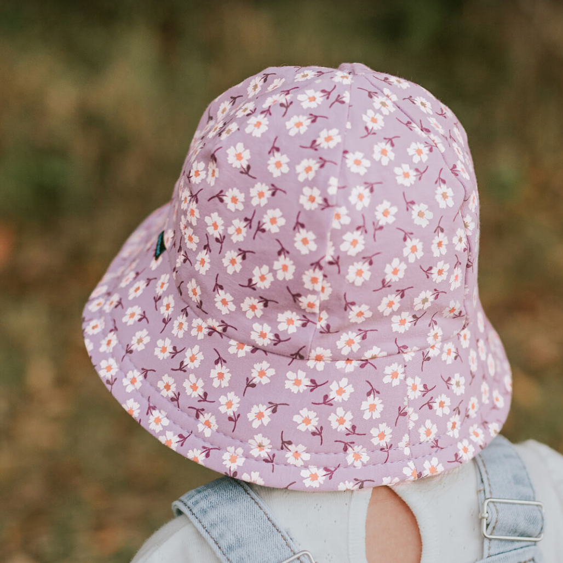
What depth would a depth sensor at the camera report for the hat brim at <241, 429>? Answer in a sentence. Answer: I'd say 49.9 cm.
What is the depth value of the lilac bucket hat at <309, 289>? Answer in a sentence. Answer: I'd say 48.1 cm.
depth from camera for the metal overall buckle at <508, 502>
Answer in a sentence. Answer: It's 53.3 cm away.
